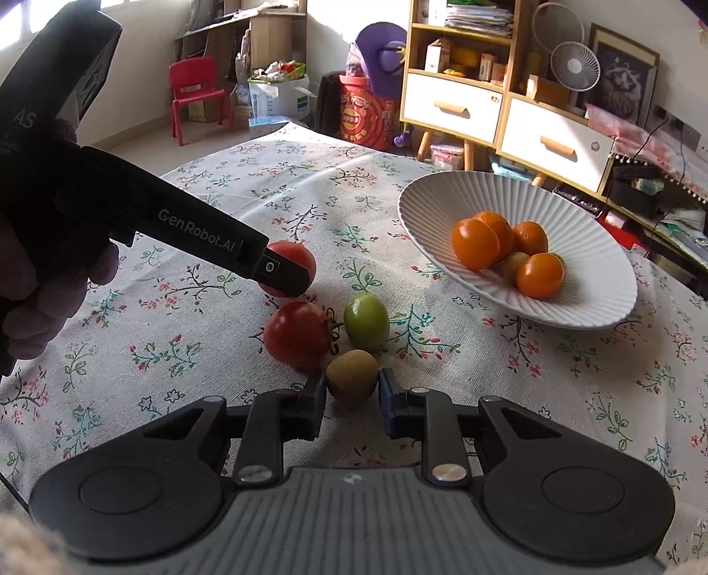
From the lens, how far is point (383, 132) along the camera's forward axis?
1275mm

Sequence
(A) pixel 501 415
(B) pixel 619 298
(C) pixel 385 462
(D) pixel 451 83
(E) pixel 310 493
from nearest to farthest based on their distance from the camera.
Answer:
(E) pixel 310 493, (A) pixel 501 415, (C) pixel 385 462, (B) pixel 619 298, (D) pixel 451 83

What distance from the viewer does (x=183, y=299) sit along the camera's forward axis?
214 mm

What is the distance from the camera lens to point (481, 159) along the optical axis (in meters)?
1.076

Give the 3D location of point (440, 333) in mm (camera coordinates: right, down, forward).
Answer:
(55, 20, 197)

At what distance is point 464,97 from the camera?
2.948 feet

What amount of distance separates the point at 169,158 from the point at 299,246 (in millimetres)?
1590

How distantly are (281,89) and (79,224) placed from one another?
1570 mm

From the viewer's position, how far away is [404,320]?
20.5cm

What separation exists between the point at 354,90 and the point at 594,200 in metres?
1.002

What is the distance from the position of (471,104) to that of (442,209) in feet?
3.007

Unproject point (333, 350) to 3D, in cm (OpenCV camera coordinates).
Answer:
(-1.0, 2.8, 18.5)

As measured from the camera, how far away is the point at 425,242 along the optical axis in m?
0.208

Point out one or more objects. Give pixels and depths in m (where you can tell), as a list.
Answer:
- smooth green round fruit (366, 327): 0.179 m
- dried stem (334, 324)

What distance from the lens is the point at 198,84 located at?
1514 mm

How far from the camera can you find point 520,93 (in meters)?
0.813

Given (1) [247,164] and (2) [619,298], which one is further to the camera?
(1) [247,164]

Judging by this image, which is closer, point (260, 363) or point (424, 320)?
point (260, 363)
